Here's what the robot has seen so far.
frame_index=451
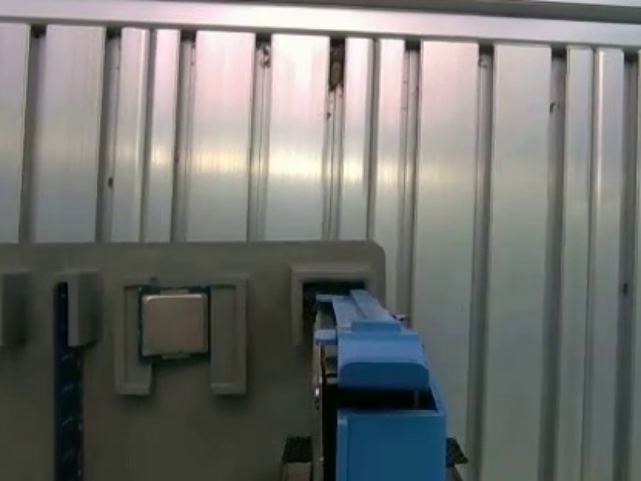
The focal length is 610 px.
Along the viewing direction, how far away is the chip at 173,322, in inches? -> 12.0 in
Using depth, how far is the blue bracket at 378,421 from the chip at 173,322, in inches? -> 8.2 in
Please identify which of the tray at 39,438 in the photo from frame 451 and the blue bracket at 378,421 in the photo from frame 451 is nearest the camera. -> the blue bracket
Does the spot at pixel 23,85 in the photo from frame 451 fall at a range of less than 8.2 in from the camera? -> no
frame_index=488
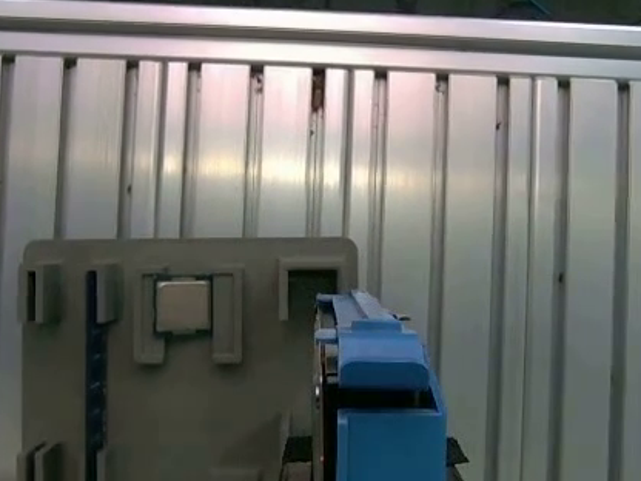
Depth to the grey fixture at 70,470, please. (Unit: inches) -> 14.7 in
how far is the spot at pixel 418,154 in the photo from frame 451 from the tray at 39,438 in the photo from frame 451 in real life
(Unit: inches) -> 9.6 in
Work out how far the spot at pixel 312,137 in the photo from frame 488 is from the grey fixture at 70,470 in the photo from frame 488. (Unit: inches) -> 10.0 in
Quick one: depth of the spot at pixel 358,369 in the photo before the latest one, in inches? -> 4.7 in
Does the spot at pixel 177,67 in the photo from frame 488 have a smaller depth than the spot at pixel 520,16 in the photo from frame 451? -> no
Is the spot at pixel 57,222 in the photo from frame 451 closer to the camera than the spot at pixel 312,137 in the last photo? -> yes
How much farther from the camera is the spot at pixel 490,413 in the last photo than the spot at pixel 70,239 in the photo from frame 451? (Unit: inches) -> 2.7 in
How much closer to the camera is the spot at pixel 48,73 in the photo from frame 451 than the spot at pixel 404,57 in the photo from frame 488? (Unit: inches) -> 2.7 in
